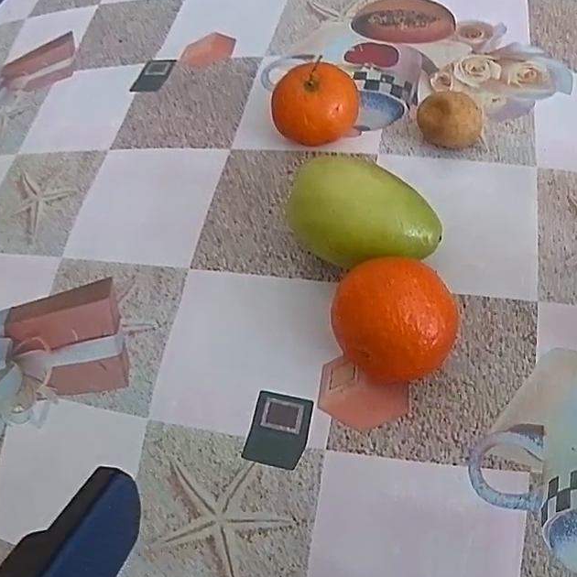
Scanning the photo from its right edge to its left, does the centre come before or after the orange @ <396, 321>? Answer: After
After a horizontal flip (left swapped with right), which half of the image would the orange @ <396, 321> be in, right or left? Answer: Left
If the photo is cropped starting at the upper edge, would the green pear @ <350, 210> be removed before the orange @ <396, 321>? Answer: Yes
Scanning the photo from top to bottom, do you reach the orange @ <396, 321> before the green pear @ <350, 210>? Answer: No
